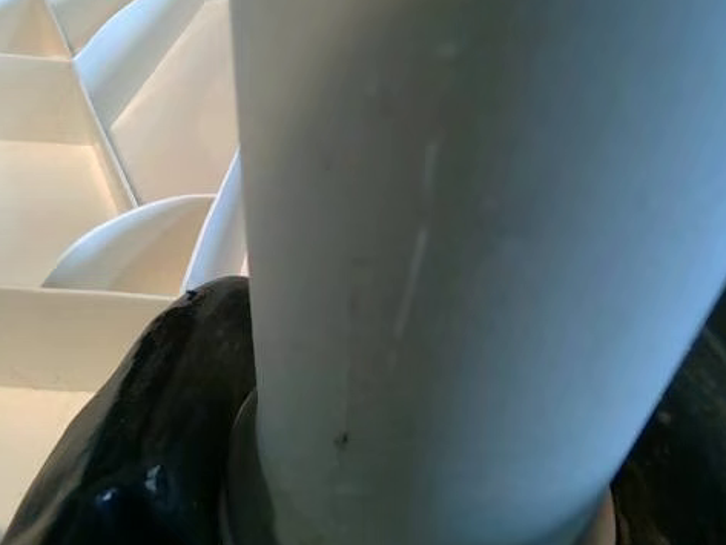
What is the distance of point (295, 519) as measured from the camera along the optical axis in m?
0.061

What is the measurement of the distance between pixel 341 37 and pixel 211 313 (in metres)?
0.039

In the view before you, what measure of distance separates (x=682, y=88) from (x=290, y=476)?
4.7 centimetres

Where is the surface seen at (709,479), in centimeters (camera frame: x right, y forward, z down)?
(3.0, 5.6, 1.8)

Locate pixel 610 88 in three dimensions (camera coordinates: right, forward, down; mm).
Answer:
(18, 45, -13)

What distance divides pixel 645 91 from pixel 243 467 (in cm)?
5.1

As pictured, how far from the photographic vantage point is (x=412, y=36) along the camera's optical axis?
0.145ft

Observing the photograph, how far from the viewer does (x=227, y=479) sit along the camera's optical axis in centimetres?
6.6

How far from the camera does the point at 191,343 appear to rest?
69mm

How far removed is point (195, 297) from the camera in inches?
3.06

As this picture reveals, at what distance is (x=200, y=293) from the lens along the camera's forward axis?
79 millimetres

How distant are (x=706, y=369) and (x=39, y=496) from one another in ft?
0.211

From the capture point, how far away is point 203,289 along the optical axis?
0.080 m

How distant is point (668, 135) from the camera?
0.047m

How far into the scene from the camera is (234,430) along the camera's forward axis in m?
0.068

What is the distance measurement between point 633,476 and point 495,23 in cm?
4.5

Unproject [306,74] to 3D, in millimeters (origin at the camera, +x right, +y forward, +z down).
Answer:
(-5, 50, -16)

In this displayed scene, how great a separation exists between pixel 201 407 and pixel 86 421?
1.1cm
